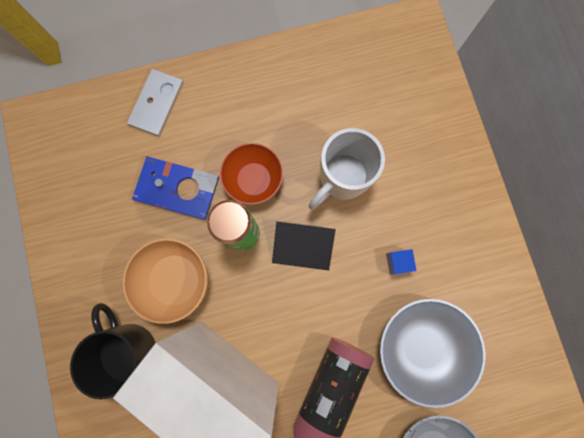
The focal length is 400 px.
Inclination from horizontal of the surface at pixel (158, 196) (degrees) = 0
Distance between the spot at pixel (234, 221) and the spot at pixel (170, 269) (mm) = 180
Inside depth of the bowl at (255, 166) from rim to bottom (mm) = 35
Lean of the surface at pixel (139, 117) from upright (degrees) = 90
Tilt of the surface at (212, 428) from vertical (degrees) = 90
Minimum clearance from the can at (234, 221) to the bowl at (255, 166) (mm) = 13
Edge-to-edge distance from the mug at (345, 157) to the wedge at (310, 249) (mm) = 23
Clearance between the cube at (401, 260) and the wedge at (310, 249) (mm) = 81
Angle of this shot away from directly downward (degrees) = 8
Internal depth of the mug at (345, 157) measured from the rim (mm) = 88
